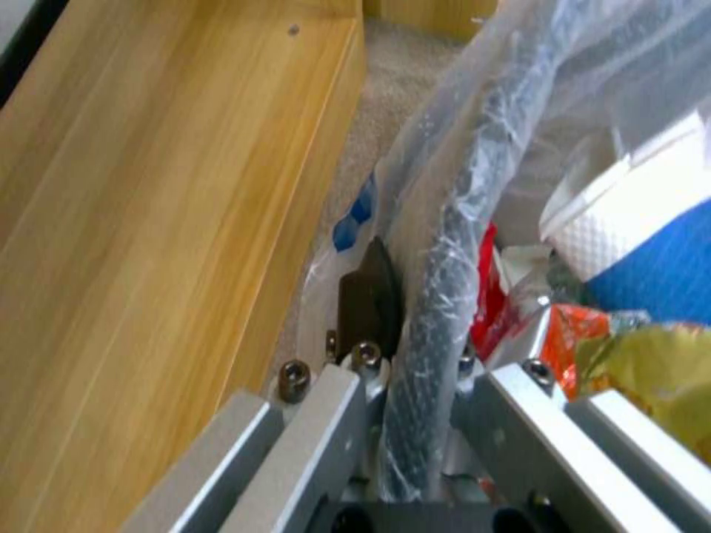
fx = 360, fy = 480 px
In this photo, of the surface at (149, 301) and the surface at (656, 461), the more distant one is the surface at (149, 301).
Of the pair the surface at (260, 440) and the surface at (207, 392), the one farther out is the surface at (207, 392).
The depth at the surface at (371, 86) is 50.4 cm.
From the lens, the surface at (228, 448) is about 7.4 cm away.
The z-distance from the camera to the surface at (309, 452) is 7.4 cm.
